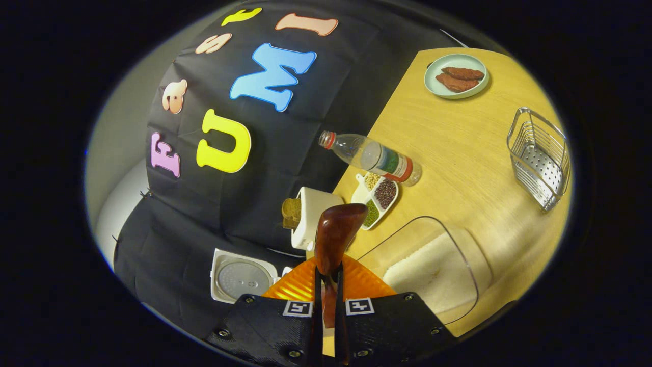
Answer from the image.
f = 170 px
the table located at [458, 132]/the wooden spoon located at [333, 239] closer to camera	The wooden spoon.
depth reading for the toaster located at [310, 216]	442 mm.
straight-line distance the table located at [458, 132] to the spot at [413, 152]	140 mm.
viewer distance to the spot at [213, 232]	963 mm.
nearer the camera, the spot at [248, 168] or the spot at [250, 125]	The spot at [250, 125].
viewer distance to the spot at [413, 152]	363 mm.
the spot at [252, 93] compared to the spot at [235, 239], nearer	The spot at [252, 93].
the spot at [251, 194] camera distance	836 mm.
